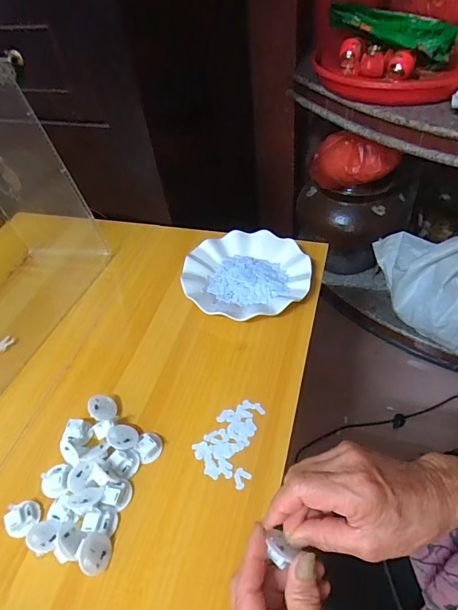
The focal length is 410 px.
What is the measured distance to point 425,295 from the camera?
0.971 m

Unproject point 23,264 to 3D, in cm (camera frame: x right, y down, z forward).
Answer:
(-33.9, -6.7, 69.8)

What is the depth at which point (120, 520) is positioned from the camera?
0.399 meters

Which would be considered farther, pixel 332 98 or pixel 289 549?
pixel 332 98

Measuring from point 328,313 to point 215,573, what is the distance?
2.972 ft

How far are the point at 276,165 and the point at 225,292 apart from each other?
2.416ft

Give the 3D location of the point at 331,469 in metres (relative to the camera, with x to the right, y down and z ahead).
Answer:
(0.074, 0.118, 0.291)

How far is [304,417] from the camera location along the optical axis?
0.985m

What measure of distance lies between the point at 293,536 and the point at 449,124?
2.381ft

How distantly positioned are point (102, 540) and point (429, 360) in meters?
0.954

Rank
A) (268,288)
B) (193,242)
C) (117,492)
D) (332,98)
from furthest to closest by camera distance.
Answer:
(332,98)
(193,242)
(268,288)
(117,492)

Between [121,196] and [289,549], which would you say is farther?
[121,196]

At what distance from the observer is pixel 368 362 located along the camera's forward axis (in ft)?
3.600

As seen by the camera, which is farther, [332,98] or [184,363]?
[332,98]

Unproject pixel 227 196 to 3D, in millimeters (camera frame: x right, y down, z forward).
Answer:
(-5, -342, 1318)

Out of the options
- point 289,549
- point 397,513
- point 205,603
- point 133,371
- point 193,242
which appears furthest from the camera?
point 193,242

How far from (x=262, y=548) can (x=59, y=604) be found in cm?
19.8

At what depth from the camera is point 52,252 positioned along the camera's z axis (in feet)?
2.310

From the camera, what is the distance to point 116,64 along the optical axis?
23.15 inches

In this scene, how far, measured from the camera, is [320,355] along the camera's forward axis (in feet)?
3.687

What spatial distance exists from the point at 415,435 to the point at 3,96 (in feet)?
3.402

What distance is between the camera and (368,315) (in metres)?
1.163

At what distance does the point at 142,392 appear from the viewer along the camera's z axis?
503 millimetres
